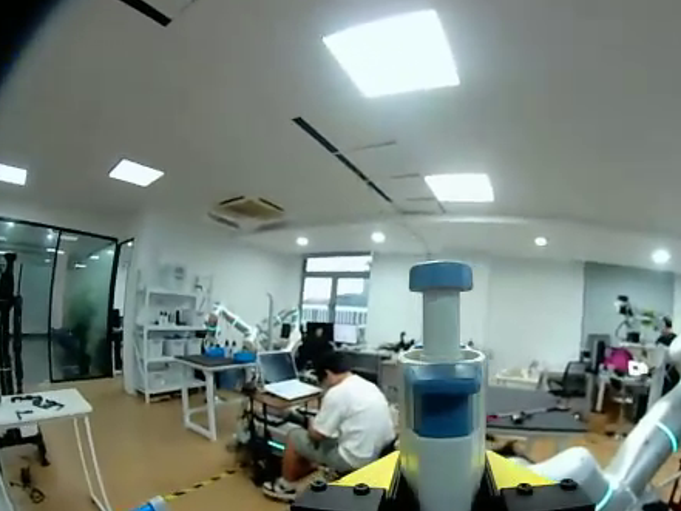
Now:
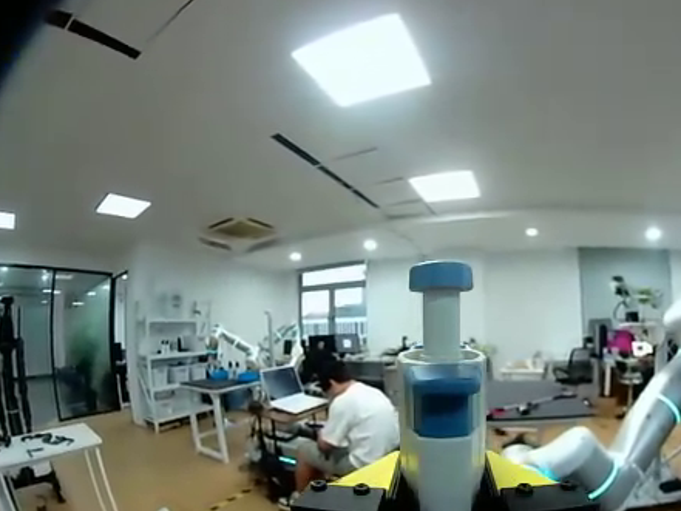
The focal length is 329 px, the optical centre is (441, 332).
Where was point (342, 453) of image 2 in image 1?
[331, 443]
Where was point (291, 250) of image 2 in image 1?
[298, 235]
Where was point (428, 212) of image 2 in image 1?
[440, 211]
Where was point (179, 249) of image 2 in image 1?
[187, 222]
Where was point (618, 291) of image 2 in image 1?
[622, 310]
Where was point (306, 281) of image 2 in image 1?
[310, 267]
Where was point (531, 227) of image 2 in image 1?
[541, 237]
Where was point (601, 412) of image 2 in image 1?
[592, 428]
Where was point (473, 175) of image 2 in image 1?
[488, 178]
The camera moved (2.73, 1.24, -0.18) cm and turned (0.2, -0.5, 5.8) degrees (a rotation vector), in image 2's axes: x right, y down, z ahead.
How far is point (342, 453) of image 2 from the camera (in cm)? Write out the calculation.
Match in image 1: (331, 443)
Lens distortion: too large to triangulate
Depth ≈ 172.9 cm
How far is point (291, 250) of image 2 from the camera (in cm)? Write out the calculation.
Match in image 1: (298, 235)
Lens distortion: too large to triangulate
Depth ≈ 455.9 cm
